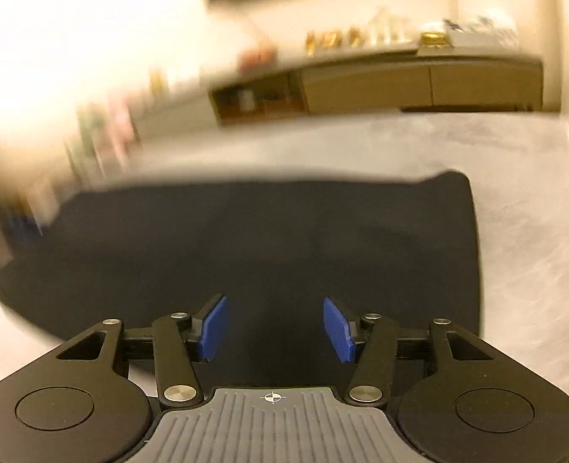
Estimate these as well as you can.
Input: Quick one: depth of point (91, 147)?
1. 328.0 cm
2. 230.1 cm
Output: 2
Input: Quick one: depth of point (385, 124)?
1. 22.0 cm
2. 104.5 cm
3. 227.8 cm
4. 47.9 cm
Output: 4
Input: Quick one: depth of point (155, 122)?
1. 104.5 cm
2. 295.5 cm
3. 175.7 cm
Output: 3
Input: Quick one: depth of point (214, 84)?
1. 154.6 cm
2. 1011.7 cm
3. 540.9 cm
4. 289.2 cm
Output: 1
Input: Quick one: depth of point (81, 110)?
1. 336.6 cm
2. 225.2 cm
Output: 2
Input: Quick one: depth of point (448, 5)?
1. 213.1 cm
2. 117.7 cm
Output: 2
